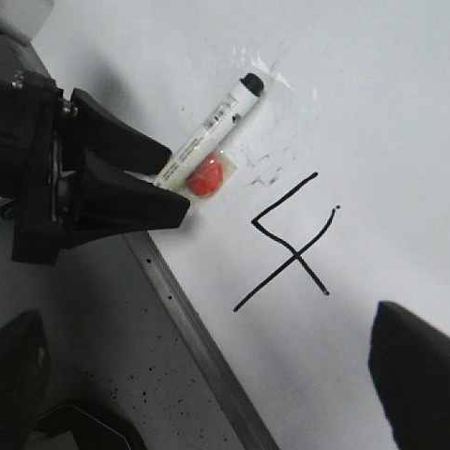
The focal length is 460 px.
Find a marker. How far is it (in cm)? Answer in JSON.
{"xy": [238, 102], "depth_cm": 26.8}
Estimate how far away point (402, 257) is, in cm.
22.9
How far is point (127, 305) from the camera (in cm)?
120.3
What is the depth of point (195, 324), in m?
0.31
